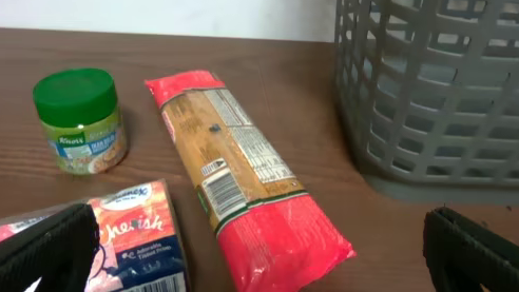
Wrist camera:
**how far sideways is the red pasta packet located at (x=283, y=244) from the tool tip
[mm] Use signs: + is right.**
16

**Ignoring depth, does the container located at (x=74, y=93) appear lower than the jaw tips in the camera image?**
no

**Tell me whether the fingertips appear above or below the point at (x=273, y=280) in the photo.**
above

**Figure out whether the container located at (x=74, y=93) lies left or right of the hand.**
left

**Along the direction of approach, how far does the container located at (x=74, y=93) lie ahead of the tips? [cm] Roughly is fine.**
19

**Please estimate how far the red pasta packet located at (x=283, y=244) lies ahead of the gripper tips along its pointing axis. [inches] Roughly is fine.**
4

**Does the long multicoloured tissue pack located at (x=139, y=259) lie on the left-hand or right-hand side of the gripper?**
left

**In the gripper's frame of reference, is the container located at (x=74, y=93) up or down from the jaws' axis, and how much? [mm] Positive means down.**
49

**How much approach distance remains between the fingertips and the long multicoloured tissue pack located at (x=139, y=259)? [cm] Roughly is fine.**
7

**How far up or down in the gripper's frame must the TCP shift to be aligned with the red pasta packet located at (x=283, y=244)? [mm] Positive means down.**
122

